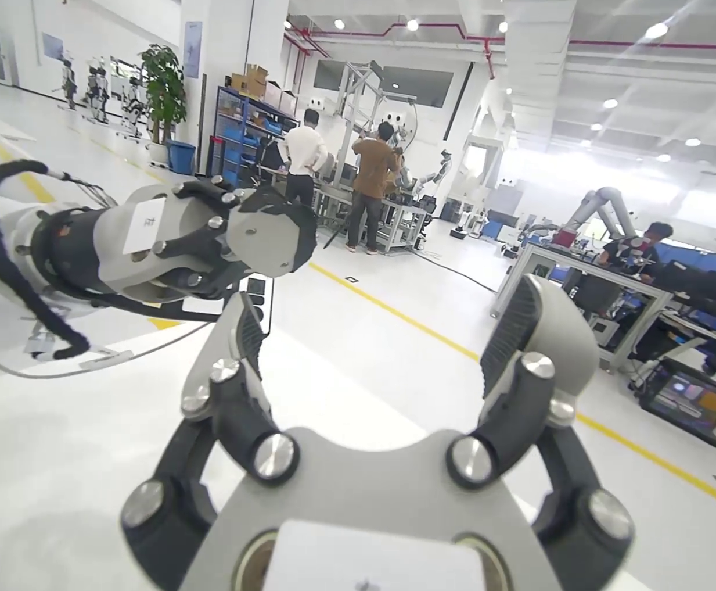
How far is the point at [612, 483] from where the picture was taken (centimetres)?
129.1
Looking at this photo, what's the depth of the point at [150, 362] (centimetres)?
45.8
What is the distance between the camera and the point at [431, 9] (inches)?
146.7
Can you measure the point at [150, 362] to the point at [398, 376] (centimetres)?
135.4
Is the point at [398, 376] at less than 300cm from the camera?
Yes.
